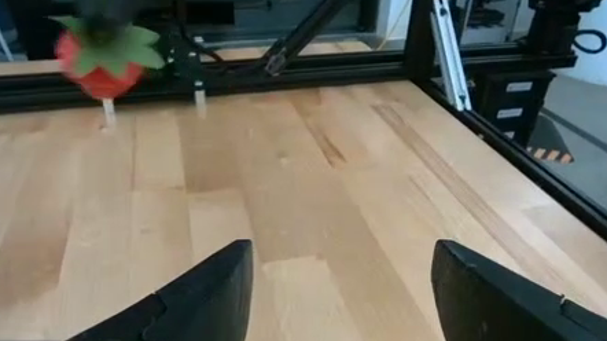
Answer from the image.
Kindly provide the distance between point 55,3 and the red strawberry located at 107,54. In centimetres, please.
73.0 centimetres
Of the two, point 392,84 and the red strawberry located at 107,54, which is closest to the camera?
the red strawberry located at 107,54
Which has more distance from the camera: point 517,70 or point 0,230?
point 517,70
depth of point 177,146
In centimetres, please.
46.4 centimetres
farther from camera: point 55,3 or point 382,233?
point 55,3
